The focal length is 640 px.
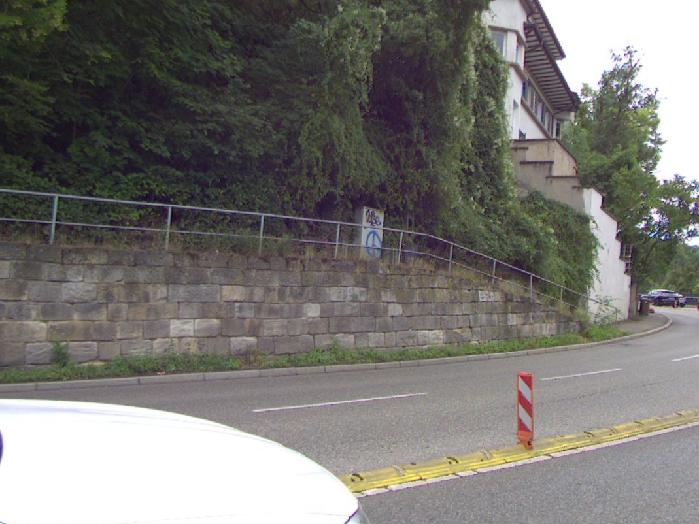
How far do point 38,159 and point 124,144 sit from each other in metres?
1.94

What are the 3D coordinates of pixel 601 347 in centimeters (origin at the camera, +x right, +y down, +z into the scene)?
(678, 225, 1810)

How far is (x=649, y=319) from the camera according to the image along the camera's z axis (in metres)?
30.3

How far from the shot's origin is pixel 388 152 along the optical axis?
55.2 feet

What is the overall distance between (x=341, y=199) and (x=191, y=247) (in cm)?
597

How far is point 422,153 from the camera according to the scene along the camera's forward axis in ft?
55.0

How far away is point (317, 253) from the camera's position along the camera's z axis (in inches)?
524

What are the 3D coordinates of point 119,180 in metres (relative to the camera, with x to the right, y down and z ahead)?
(-4.46, -1.52, 12.14)

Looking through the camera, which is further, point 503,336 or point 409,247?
point 503,336

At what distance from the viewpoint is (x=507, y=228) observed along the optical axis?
69.6 feet

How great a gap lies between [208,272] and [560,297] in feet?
54.7

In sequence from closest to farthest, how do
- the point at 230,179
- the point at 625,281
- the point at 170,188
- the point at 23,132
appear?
1. the point at 23,132
2. the point at 170,188
3. the point at 230,179
4. the point at 625,281

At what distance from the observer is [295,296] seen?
12752mm

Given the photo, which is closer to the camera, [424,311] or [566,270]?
[424,311]

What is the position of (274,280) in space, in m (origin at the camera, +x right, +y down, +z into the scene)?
(-1.46, 0.35, 12.47)

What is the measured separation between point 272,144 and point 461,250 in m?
7.34

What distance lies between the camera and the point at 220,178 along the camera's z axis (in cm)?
1613

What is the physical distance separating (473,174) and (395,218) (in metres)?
5.18

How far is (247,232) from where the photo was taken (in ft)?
40.1

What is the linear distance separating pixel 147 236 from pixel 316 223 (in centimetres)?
443

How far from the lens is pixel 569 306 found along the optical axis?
70.4ft

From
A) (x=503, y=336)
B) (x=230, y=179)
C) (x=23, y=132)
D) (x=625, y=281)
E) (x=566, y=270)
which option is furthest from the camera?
(x=625, y=281)

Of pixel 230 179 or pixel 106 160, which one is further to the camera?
pixel 230 179
